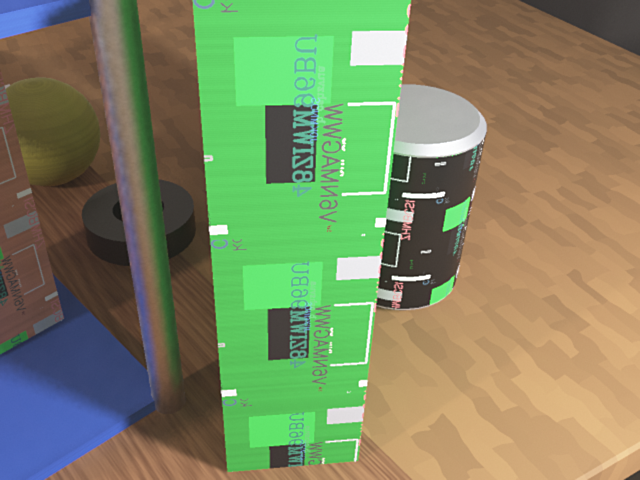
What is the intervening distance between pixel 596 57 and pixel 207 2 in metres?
0.618

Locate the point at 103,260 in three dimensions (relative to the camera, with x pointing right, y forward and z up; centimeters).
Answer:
(-13.3, 43.7, -1.3)

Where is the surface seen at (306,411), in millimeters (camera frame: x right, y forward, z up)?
(-6, 302, -73)

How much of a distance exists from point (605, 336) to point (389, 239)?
13.7 cm

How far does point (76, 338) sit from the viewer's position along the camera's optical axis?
1.230ft

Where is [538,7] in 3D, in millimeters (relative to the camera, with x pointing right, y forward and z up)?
(251, 817, 267)

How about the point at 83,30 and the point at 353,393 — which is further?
the point at 83,30

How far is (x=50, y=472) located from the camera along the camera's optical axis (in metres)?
0.317

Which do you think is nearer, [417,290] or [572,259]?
[417,290]

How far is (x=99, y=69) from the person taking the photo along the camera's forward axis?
0.240 meters

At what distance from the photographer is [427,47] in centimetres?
71.8

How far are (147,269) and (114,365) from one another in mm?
94

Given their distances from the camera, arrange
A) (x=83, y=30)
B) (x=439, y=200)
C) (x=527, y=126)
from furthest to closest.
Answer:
(x=83, y=30) → (x=527, y=126) → (x=439, y=200)

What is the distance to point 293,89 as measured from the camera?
0.210 m

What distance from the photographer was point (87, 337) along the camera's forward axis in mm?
376

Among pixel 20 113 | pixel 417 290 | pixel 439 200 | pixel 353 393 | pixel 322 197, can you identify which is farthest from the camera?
pixel 20 113

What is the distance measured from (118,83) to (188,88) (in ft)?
1.305

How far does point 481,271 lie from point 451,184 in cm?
10.2

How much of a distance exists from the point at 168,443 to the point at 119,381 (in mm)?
43

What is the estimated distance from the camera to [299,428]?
0.309m

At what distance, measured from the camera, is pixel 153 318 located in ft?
1.008

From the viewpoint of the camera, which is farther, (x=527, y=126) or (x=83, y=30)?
(x=83, y=30)

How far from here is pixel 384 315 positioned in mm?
408
